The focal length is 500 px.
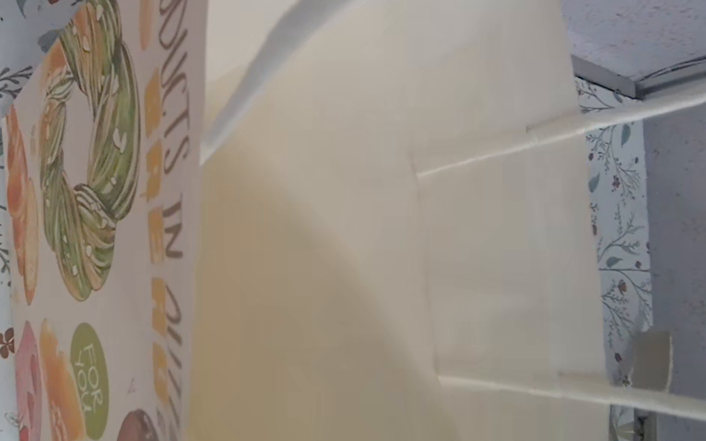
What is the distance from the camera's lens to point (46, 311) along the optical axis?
16.9cm

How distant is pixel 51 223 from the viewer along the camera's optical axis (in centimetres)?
16.2

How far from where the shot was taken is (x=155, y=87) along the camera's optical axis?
0.092m

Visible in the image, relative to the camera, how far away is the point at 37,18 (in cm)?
30.0

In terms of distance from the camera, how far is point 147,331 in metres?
0.093

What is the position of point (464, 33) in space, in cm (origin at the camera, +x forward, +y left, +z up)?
(20.8, -3.7, 6.4)

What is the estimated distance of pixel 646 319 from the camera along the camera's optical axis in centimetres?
72.9

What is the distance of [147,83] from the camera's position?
95mm

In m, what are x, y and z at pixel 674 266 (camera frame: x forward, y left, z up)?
(0.803, -0.374, -0.053)

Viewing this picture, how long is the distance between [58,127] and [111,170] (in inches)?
2.73

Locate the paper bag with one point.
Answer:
(313, 276)

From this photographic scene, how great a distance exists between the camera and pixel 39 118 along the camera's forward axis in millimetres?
180
